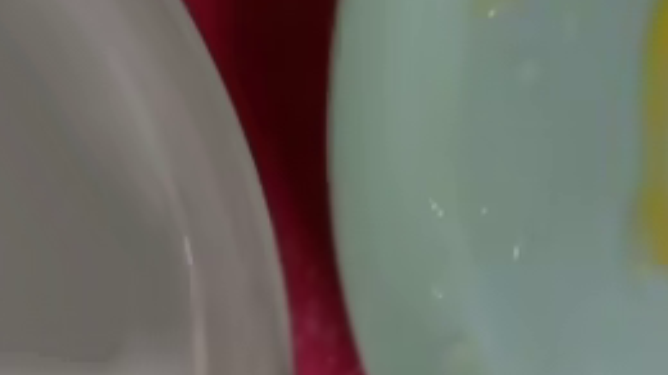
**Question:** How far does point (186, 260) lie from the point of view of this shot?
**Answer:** 11.4 centimeters

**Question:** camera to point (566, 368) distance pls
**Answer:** 11.8 centimeters

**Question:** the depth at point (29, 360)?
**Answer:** 11.7 centimeters

